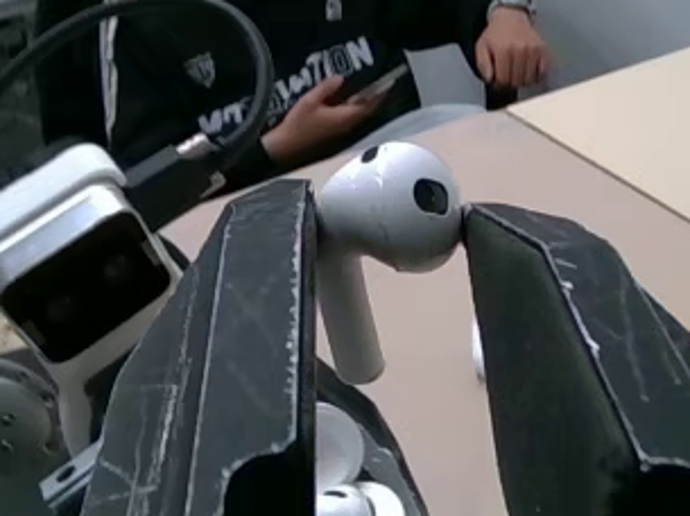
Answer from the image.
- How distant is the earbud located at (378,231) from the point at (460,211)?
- 1.0cm.
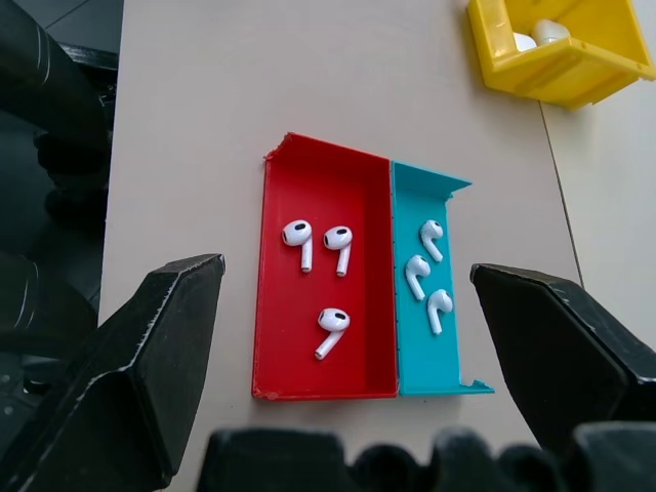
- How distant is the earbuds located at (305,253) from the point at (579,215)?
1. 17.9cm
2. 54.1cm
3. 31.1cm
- 3.
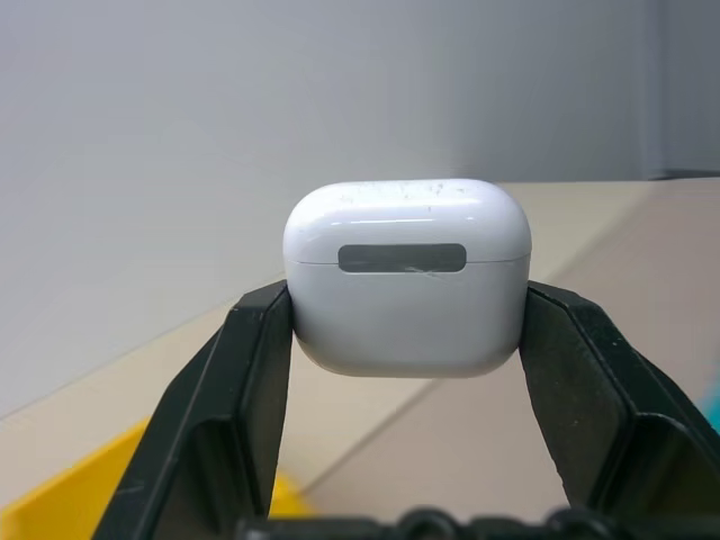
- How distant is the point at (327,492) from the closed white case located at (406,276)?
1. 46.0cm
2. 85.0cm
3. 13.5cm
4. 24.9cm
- 4.
